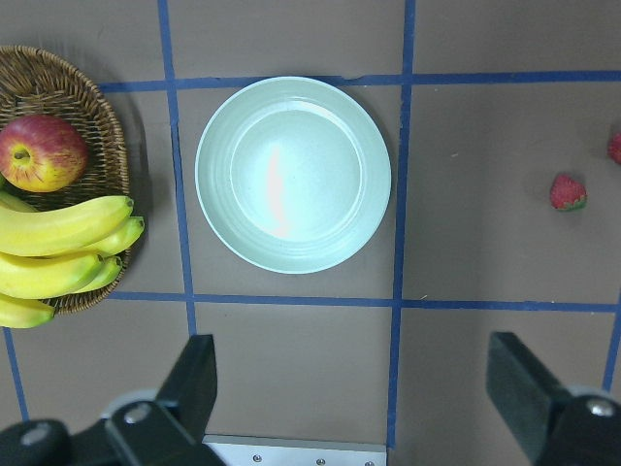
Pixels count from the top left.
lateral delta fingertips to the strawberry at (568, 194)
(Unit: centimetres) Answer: Just about 22.1 cm right.
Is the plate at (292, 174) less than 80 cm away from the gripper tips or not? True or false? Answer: true
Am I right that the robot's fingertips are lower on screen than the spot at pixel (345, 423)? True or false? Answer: False.
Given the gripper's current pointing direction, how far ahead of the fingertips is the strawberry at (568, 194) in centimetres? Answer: The strawberry at (568, 194): 28.9 cm.
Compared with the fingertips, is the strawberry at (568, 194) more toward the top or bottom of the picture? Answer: The strawberry at (568, 194) is closer to the top edge than the fingertips.
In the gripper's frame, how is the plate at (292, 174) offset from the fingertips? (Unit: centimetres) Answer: In the gripper's own frame, the offset from the fingertips to the plate at (292, 174) is 4.6 cm left, 3.2 cm up and 32.6 cm forward.
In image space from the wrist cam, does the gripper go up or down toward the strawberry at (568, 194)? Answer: It has to go up to point at the strawberry at (568, 194).
